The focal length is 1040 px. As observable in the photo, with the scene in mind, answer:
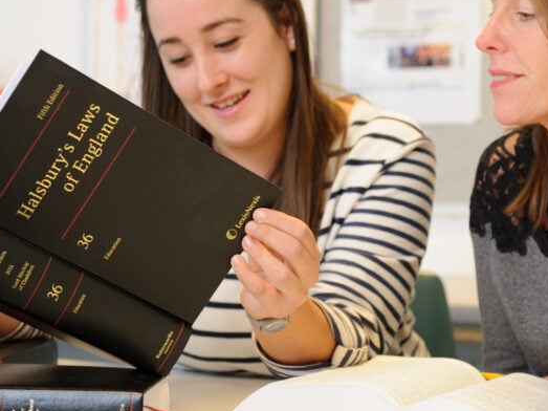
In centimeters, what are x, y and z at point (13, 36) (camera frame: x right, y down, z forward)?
(-74, -48, 302)

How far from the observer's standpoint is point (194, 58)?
1367mm

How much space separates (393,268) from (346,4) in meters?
1.48

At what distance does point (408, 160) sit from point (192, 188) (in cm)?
52

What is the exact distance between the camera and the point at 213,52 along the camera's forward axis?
4.48 feet

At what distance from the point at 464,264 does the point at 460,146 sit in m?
0.29

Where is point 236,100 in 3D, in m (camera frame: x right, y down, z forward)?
(-0.05, -0.14, 1.38)

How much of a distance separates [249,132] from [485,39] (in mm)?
360

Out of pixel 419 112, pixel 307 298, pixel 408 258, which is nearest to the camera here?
pixel 307 298

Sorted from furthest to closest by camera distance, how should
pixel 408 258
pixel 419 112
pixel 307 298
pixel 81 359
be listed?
pixel 419 112, pixel 81 359, pixel 408 258, pixel 307 298

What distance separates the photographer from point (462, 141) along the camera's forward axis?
8.21 ft

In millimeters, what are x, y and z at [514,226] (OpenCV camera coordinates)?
(286, 26, 1223)

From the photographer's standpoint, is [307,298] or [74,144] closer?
[74,144]

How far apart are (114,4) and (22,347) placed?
1.88 metres

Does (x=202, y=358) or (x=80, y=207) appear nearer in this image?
(x=80, y=207)

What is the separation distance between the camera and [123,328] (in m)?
0.91

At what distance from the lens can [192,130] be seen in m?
1.50

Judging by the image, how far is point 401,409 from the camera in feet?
2.90

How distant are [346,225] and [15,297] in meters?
0.51

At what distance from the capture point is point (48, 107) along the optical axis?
0.85 metres

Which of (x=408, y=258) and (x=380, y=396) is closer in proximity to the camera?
(x=380, y=396)

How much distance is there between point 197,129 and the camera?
58.8 inches

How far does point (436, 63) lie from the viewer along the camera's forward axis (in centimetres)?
252
